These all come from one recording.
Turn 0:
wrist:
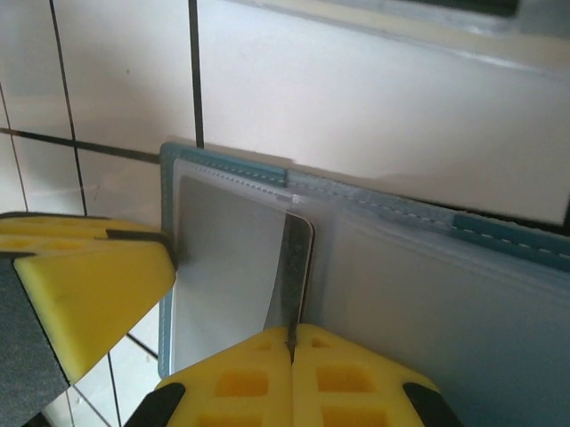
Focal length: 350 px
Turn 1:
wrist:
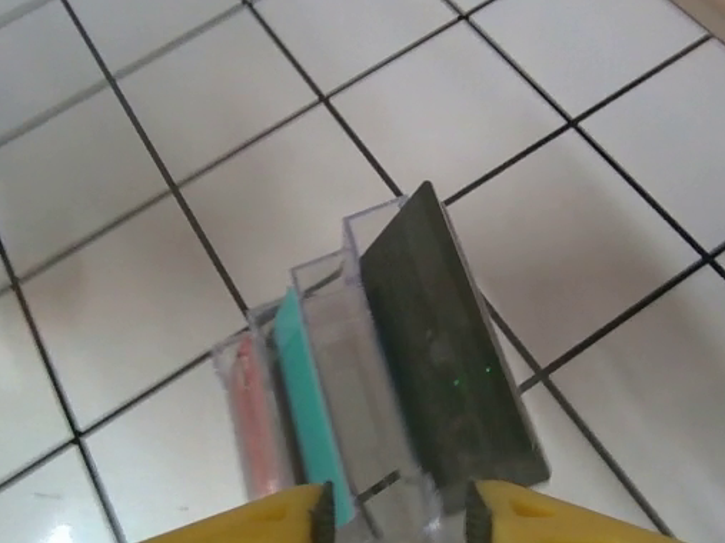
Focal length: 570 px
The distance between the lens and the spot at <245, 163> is 33 centimeters.
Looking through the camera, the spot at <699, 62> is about 31 centimeters away.
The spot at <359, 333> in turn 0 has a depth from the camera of 8 centimeters.
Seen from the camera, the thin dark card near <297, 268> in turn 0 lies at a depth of 9 centimeters.
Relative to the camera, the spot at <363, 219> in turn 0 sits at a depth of 8 centimeters.
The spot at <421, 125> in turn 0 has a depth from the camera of 7 centimeters.
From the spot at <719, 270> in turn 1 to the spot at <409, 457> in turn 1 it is 19 centimeters.
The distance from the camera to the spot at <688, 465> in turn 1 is 23 centimeters.
